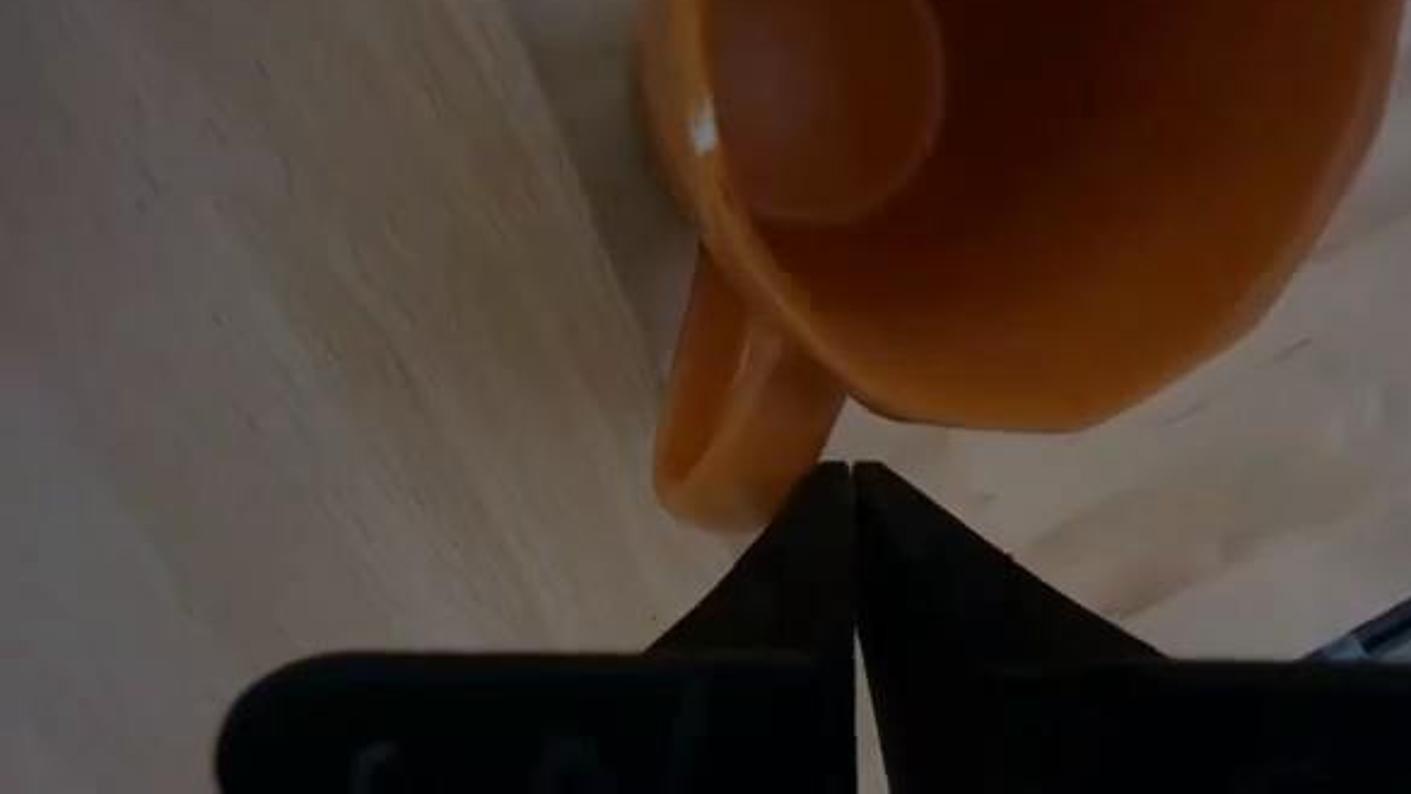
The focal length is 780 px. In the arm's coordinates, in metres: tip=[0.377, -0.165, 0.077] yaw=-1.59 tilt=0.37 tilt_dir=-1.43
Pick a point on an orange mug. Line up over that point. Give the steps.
Orange mug: pixel (1016, 129)
Going straight down, the gripper lands at: (754, 413)
Error right in the image ~ 0.051 m
Error up in the image ~ 0.051 m
Image right, in the arm's axes = (cos(yaw), sin(yaw)) = (cos(-1.59), sin(-1.59)) = (-0.019, -1.000)
Image up, in the arm's axes = (-sin(yaw), cos(yaw)) = (1.000, -0.019)
Move = error right * image right + error up * image up = 0.051 * (-0.019, -1.000) + 0.051 * (1.000, -0.019) = (0.050, -0.052) m
New position = tip + move = (0.377, -0.165) + (0.050, -0.052) = (0.427, -0.217) m
Distance to move = sqrt(0.050**2 + (-0.052)**2) = 0.072 m
Already lined up (within 0.02 m)? 0.072 >= 0.02, so no
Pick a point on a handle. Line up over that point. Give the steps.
Handle: pixel (753, 397)
Going straight down, the gripper lands at: (754, 413)
Error right in the image ~ -0.014 m
Error up in the image ~ 0.018 m
Image right, in the arm's axes = (cos(yaw), sin(yaw)) = (cos(-1.59), sin(-1.59)) = (-0.019, -1.000)
Image up, in the arm's axes = (-sin(yaw), cos(yaw)) = (1.000, -0.019)
Move = error right * image right + error up * image up = -0.014 * (-0.019, -1.000) + 0.018 * (1.000, -0.019) = (0.018, 0.014) m
New position = tip + move = (0.377, -0.165) + (0.018, 0.014) = (0.395, -0.151) m
Distance to move = sqrt(0.018**2 + 0.014**2) = 0.023 m
Already lined up (within 0.02 m)? 0.023 >= 0.02, so no
